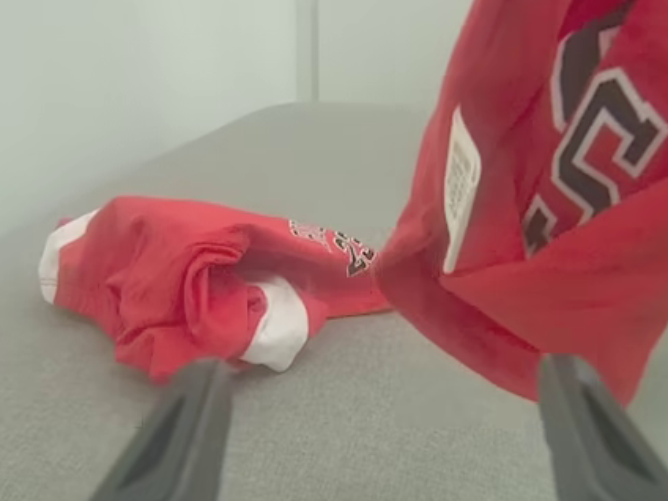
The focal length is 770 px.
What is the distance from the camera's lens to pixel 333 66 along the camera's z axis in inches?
67.16

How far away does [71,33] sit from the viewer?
0.97m

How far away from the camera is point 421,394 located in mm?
430

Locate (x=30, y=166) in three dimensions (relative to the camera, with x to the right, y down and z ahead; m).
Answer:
(-0.350, -0.095, 0.930)

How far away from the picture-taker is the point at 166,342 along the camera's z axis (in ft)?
1.34

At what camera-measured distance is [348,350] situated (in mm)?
469

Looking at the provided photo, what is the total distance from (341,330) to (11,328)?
0.687 ft

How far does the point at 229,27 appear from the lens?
1.34 meters

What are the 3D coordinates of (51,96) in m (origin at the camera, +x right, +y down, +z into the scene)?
(-0.332, -0.180, 0.954)

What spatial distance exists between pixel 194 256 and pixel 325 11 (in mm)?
1360

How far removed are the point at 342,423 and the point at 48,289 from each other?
232mm

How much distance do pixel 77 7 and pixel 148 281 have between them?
2.194 ft

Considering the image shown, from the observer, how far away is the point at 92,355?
1.532 ft

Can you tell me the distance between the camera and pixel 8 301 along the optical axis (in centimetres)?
53.5

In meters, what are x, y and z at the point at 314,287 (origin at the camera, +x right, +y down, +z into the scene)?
(-0.011, 0.023, 0.467)

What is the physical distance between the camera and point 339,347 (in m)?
0.47
